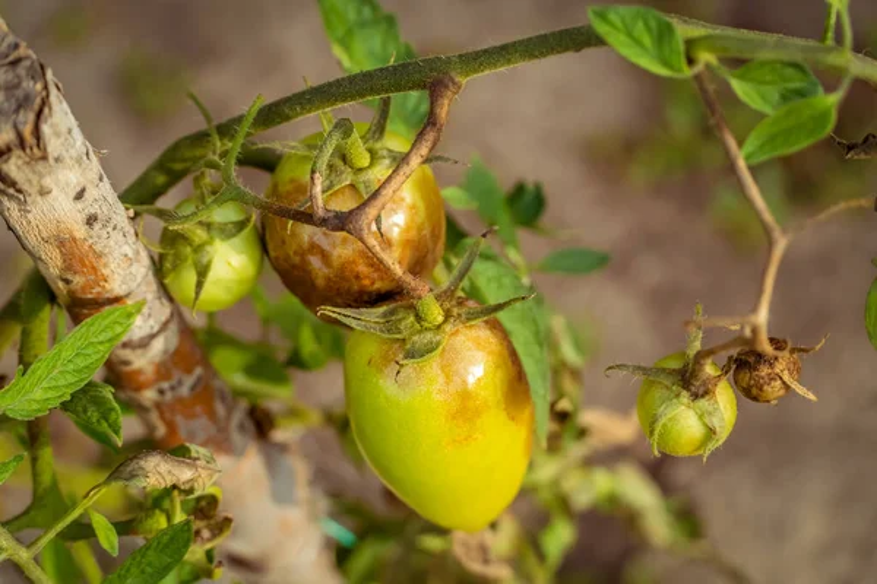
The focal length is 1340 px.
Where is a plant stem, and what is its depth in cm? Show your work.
Pixel: (773, 240)
Edge pixels: (703, 73), (759, 351)
Apparent size = √((759 − 703)² + (351 − 73)²) = 284 px
Real size ≈ 6.5 cm
Distance from the camera = focal length × real size / apparent size = 1340 × 6.5 / 284 = 30.7 cm
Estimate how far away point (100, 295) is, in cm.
37.6
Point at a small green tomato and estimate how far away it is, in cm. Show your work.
Pixel: (211, 257)
Edge pixels: (180, 302), (246, 208)
Apparent size = √((246 − 180)² + (302 − 208)²) = 115 px
Real size ≈ 3.4 cm
Distance from the camera = focal length × real size / apparent size = 1340 × 3.4 / 115 = 39.6 cm
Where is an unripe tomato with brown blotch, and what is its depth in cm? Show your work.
Pixel: (443, 422)
Edge pixels: (363, 332), (505, 507)
Apparent size = √((505 − 363)² + (507 − 332)²) = 225 px
Real size ≈ 6.3 cm
Distance from the camera = focal length × real size / apparent size = 1340 × 6.3 / 225 = 37.5 cm
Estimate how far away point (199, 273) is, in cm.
38.8
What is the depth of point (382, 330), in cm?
36.2
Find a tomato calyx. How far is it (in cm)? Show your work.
Pixel: (424, 314)
Edge pixels: (317, 314), (534, 294)
Apparent size = √((534 − 317)² + (314 − 294)²) = 218 px
Real size ≈ 5.9 cm
Distance from the camera = focal length × real size / apparent size = 1340 × 5.9 / 218 = 36.3 cm
